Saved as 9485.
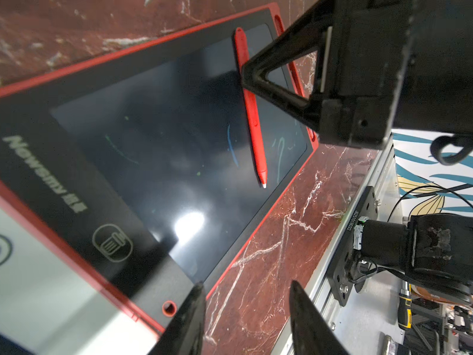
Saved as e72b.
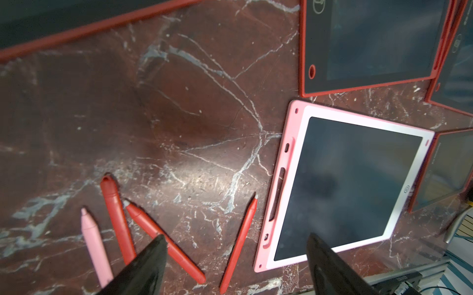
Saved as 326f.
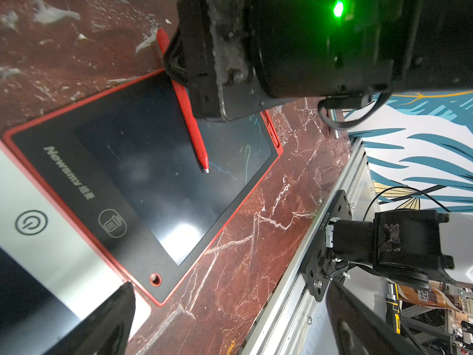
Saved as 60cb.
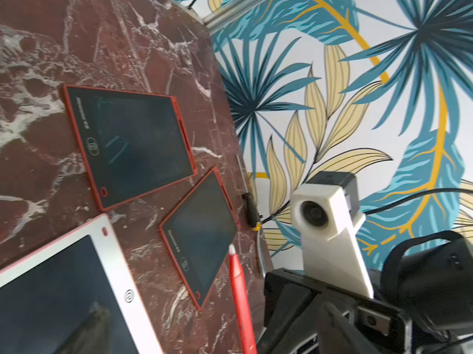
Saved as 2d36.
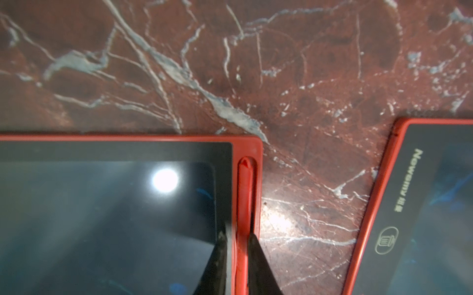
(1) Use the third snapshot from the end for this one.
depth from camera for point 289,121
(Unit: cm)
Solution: 30.7
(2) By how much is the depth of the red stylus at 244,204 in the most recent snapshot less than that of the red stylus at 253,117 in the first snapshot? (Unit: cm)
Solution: 7.4
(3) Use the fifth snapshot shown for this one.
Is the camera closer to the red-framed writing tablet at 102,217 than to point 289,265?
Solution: yes
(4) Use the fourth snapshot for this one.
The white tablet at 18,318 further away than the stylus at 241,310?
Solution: yes
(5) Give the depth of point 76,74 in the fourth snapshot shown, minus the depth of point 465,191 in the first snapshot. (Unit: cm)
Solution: -13.3
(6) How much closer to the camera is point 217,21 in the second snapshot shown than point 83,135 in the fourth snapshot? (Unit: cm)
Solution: 17.5
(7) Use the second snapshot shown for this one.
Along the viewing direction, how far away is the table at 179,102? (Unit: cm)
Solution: 12.1
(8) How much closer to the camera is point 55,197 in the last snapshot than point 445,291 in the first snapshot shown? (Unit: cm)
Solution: 12.7
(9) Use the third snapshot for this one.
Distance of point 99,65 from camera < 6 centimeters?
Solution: no
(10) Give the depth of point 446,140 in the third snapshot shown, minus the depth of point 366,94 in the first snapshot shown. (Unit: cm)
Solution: 37.5
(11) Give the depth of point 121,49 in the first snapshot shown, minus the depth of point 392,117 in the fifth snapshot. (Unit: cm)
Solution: 2.3
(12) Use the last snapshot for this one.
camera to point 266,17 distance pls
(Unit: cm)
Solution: 6.9
